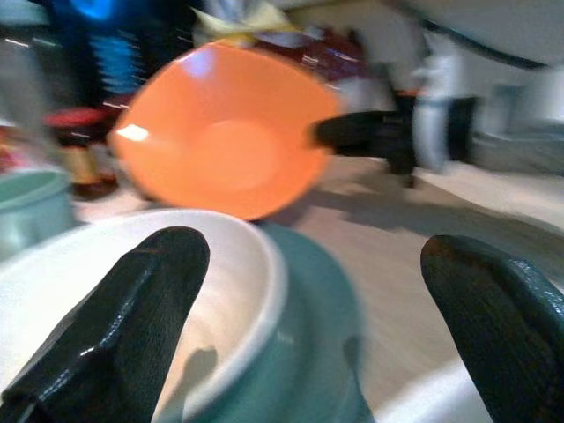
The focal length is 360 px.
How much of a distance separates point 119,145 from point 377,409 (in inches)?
11.17

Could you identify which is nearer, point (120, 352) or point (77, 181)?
point (120, 352)

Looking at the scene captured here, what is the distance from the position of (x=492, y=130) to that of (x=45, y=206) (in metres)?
0.338

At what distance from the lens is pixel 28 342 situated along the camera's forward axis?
7.15 inches

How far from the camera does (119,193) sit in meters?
0.473

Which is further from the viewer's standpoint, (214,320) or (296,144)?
(296,144)

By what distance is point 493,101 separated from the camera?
0.772 feet

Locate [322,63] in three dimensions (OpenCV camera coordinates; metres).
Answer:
(0.052, -0.197, 0.478)

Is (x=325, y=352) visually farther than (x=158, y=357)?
Yes

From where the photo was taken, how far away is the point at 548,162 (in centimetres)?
22.2

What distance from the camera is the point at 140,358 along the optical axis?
0.214 feet

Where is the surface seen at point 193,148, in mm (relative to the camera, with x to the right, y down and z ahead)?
(-87, -61, 348)

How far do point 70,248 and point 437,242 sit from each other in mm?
213

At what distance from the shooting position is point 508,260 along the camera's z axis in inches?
2.84

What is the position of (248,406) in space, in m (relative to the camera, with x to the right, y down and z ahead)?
(-0.016, 0.091, 0.166)

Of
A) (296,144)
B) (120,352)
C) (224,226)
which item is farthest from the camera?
(296,144)

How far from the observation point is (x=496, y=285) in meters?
0.070

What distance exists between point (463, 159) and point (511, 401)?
0.716ft

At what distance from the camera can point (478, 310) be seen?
76mm

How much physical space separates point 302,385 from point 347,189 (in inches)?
10.17

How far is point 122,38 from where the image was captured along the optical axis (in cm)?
55.0

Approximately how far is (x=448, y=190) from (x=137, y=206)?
1.168ft

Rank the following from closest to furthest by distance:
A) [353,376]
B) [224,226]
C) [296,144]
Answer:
1. [353,376]
2. [224,226]
3. [296,144]
